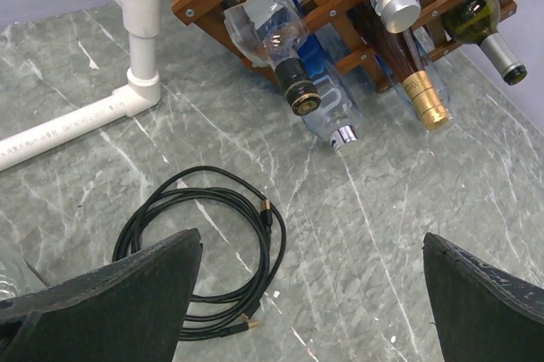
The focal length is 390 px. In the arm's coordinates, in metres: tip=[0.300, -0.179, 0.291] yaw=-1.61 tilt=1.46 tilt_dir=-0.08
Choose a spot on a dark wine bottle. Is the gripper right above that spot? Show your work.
Dark wine bottle: at (395, 46)
Where the gripper would land: (229, 357)
Error right in the picture ≈ 0.123 m
Error up in the picture ≈ 0.316 m
Picture right, in the arm's axes = (cos(yaw), sin(yaw)) = (cos(-1.61), sin(-1.61)) = (-0.039, -0.999)
Picture up, in the arm's axes = (-sin(yaw), cos(yaw)) = (0.999, -0.039)
Move = error right × picture right + error up × picture up = 0.123 × (-0.039, -0.999) + 0.316 × (0.999, -0.039) = (0.311, -0.135) m
Goal = tip + move = (0.300, -0.179) + (0.311, -0.135) = (0.611, -0.314) m
Distance to move = √(0.311² + (-0.135)²) = 0.339 m
Lined up (within 0.02 m)? 0.339 ≥ 0.02, so no
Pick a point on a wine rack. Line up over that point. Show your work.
Wine rack: at (197, 9)
Where the gripper would land: (229, 357)
Error right in the picture ≈ -0.087 m
Error up in the picture ≈ 0.265 m
Picture right, in the arm's axes = (cos(yaw), sin(yaw)) = (cos(-1.61), sin(-1.61)) = (-0.039, -0.999)
Picture up, in the arm's axes = (-sin(yaw), cos(yaw)) = (0.999, -0.039)
Move = error right × picture right + error up × picture up = -0.087 × (-0.039, -0.999) + 0.265 × (0.999, -0.039) = (0.268, 0.077) m
Goal = tip + move = (0.300, -0.179) + (0.268, 0.077) = (0.568, -0.102) m
Distance to move = √(0.268² + 0.077²) = 0.279 m
Lined up before moving (within 0.02 m)? 0.279 ≥ 0.02, so no
